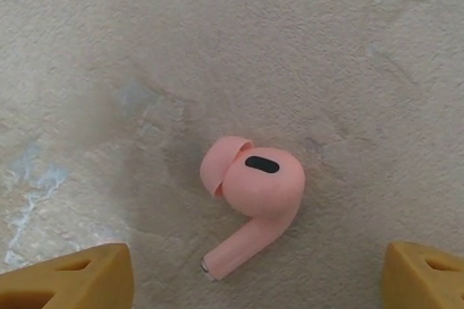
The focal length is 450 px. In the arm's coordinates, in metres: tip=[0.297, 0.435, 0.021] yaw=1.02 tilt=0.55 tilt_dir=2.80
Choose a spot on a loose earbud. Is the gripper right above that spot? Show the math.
Loose earbud: at (255, 195)
Where the gripper would land: (259, 261)
Gap right in the picture ≈ 0.000 m
Gap up in the picture ≈ 0.015 m
Picture right, in the arm's axes = (cos(yaw), sin(yaw)) = (cos(1.02), sin(1.02)) = (0.523, 0.852)
Picture up, in the arm's axes = (-sin(yaw), cos(yaw)) = (-0.852, 0.523)
Move = gap right × picture right + gap up × picture up = 0.000 × (0.523, 0.852) + 0.015 × (-0.852, 0.523) = (-0.013, 0.008) m
New position = tip + move = (0.297, 0.435) + (-0.013, 0.008) = (0.284, 0.443) m
Length of the move = √((-0.013)² + 0.008²) = 0.015 m
Lined up (within 0.02 m)? 0.015 < 0.02, so yes
